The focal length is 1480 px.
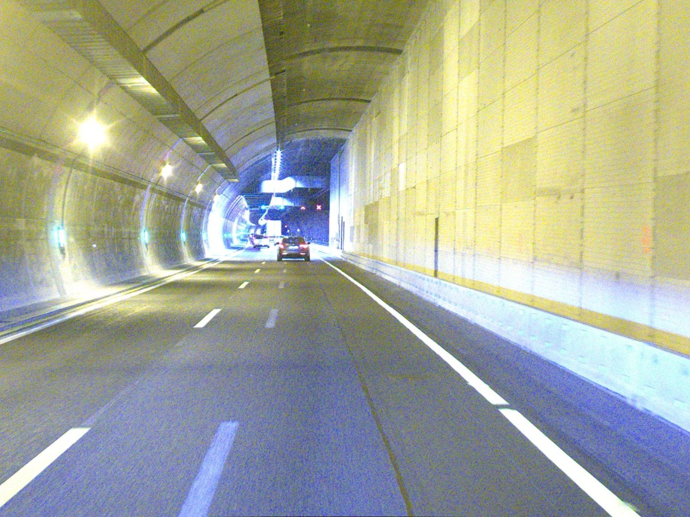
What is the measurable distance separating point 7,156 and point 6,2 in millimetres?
6033

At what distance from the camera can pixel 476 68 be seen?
34587 millimetres

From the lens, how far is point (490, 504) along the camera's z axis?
8.30 metres

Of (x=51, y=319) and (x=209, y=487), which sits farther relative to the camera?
(x=51, y=319)

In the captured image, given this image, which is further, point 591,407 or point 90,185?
point 90,185

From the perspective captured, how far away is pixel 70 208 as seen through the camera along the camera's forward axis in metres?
34.5

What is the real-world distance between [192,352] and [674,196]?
6458mm

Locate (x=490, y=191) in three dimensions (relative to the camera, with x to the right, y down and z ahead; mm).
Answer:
(3091, -1401, 31297)

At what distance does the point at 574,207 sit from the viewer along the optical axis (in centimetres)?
2110

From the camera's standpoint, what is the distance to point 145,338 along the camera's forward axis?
2089 cm

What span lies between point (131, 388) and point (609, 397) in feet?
14.9

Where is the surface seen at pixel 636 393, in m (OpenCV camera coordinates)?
(2.59, 1.20, 13.15)

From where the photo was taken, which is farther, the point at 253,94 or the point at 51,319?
the point at 253,94

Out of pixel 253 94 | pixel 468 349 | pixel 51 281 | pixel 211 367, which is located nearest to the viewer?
pixel 211 367

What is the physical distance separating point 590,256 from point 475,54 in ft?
52.1

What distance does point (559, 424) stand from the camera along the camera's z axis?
1168 cm

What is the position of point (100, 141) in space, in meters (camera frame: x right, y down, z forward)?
(-5.91, -2.83, 35.67)

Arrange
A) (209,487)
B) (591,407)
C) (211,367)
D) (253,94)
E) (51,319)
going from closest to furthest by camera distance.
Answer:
(209,487)
(591,407)
(211,367)
(51,319)
(253,94)

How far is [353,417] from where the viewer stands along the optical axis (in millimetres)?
11934

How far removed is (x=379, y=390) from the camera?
45.9 feet

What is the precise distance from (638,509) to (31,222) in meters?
23.0

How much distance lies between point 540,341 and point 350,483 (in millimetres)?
10011

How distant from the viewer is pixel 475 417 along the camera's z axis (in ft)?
39.7
